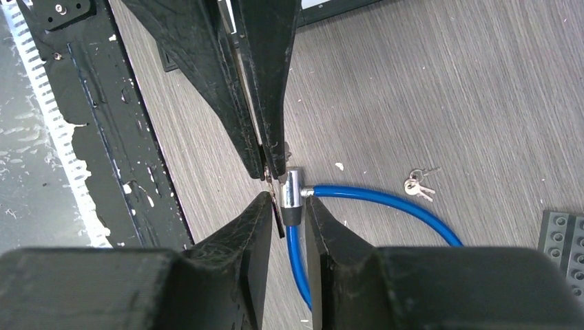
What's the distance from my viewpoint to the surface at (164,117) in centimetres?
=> 34.5cm.
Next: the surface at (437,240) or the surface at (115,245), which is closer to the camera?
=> The surface at (437,240).
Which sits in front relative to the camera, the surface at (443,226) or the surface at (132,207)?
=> The surface at (443,226).
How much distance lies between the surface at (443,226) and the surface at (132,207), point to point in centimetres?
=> 35.5cm.
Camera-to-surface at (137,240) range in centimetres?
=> 36.1cm.
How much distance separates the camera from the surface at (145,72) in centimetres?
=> 34.4cm.
